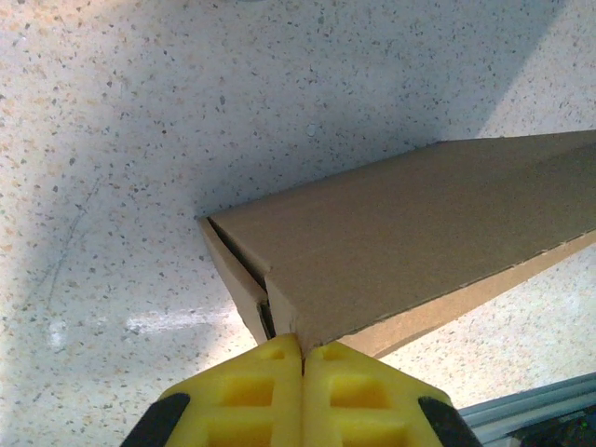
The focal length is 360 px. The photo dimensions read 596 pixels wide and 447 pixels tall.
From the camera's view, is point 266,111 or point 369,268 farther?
point 266,111

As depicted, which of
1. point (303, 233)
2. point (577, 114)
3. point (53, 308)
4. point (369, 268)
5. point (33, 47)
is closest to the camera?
point (369, 268)

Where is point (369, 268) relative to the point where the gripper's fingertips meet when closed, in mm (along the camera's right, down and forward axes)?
(19, -21, 12)

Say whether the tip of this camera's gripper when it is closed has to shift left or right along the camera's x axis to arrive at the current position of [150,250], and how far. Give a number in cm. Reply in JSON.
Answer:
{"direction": "left", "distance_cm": 9.7}

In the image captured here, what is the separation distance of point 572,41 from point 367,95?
0.22 meters

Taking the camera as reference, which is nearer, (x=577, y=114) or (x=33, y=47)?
(x=33, y=47)

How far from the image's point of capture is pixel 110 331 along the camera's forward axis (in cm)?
23.8

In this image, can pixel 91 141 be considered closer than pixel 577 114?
Yes

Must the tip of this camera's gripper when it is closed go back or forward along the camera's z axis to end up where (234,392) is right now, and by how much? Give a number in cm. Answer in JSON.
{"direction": "back", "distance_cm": 2.2}

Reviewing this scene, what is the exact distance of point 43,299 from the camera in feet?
0.72

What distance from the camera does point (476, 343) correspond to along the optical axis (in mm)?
374

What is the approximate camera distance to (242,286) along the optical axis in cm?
13.2

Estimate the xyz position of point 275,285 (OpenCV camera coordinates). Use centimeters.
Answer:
(-0.7, 1.8, 10.6)

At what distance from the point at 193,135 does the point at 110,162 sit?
51 mm

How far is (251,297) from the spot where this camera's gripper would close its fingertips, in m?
0.03

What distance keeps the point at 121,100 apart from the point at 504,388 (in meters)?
0.47

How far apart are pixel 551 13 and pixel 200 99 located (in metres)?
0.31

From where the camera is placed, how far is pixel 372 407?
71 millimetres

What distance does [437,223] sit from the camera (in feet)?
0.43

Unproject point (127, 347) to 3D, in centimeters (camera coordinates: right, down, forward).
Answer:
(-11.6, 8.5, 24.4)

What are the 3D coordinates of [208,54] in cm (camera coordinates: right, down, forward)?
(-5.5, -10.3, 21.9)

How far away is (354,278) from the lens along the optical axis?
0.10 meters

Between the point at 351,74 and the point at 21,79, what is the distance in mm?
198

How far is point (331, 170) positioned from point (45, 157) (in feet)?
0.59

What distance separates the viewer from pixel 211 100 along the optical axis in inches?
8.92

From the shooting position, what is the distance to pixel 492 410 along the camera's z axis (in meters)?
0.41

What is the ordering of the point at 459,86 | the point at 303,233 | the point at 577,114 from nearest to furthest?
the point at 303,233
the point at 459,86
the point at 577,114
